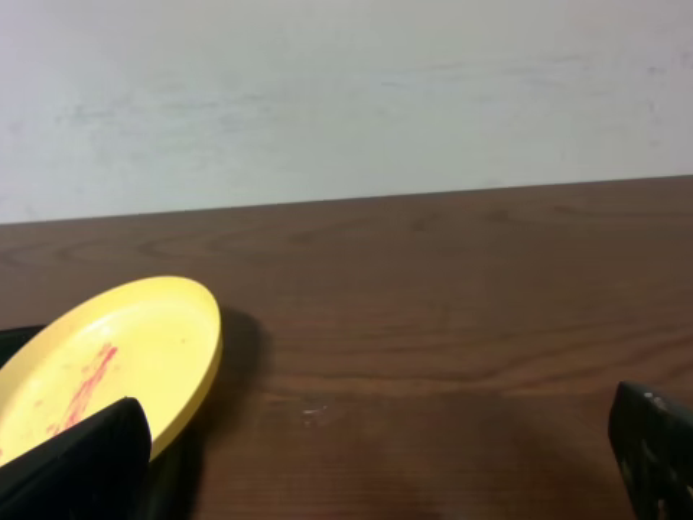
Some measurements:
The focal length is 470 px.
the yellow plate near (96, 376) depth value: 351mm.
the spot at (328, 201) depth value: 638mm.
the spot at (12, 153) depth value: 643mm.
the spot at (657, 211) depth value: 507mm.
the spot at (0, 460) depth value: 309mm.
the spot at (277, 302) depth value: 446mm.
